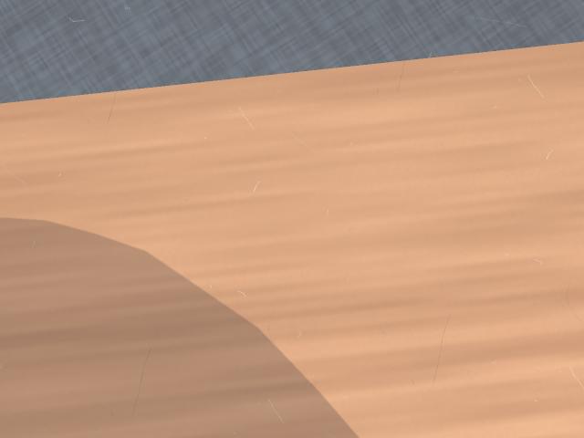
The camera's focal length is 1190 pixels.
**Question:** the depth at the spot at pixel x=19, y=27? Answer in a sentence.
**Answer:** The range from the camera to the spot at pixel x=19, y=27 is 0.561 m.

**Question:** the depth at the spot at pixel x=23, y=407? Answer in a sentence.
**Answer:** The range from the camera to the spot at pixel x=23, y=407 is 0.210 m.

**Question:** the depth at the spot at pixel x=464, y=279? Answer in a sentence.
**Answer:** The range from the camera to the spot at pixel x=464, y=279 is 0.212 m.

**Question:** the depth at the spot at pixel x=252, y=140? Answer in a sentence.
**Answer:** The range from the camera to the spot at pixel x=252, y=140 is 0.217 m.

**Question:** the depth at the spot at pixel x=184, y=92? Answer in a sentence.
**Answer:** The range from the camera to the spot at pixel x=184, y=92 is 0.218 m.

